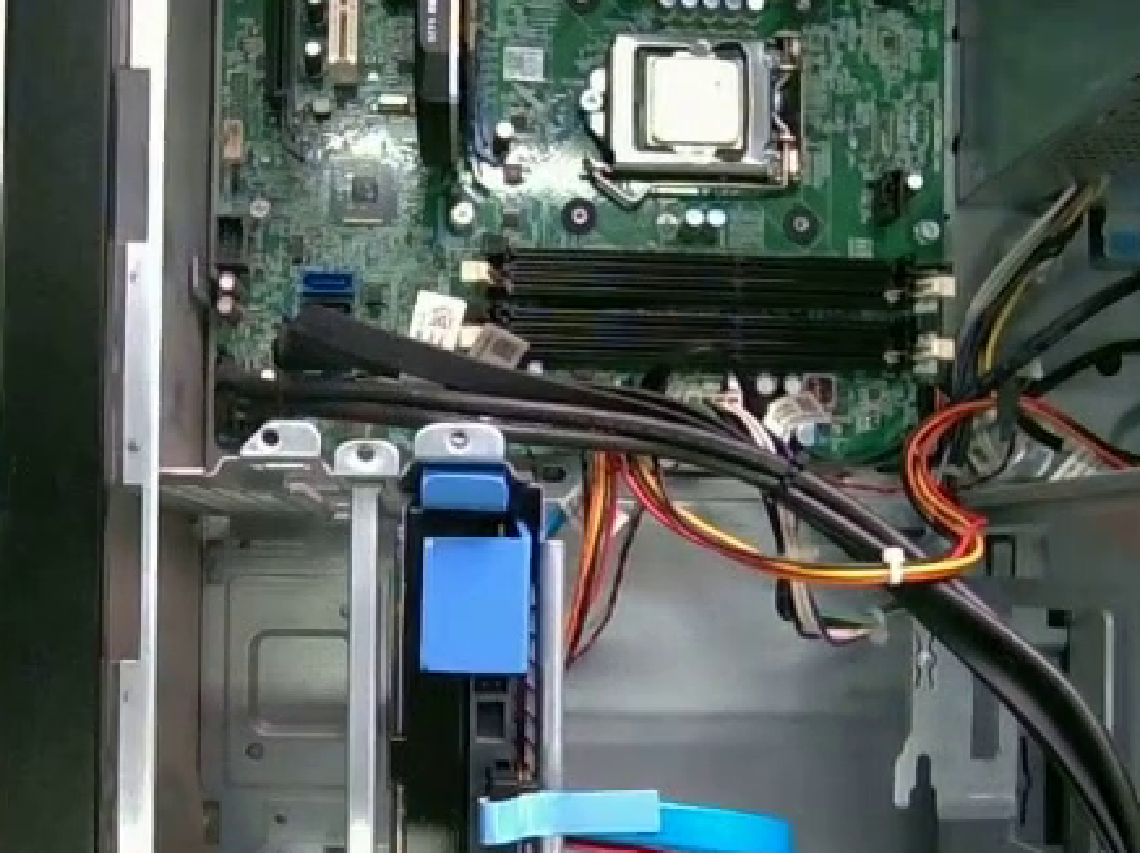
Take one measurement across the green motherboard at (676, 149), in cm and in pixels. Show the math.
Actual size: about 24.8 cm
Edge pixels: (217, 149), (945, 149)
Apparent size = 945 - 217 = 728 px
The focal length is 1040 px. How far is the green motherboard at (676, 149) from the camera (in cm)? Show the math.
Depth = focal length * actual size / apparent size = 1040 * 24.8 / 728 = 35.4 cm
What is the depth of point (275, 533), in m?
0.352
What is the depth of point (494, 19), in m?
0.347
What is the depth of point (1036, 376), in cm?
34.9
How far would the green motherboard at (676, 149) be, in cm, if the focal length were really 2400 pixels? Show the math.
Depth = focal length * actual size / apparent size = 2400 * 24.8 / 728 = 81.8 cm
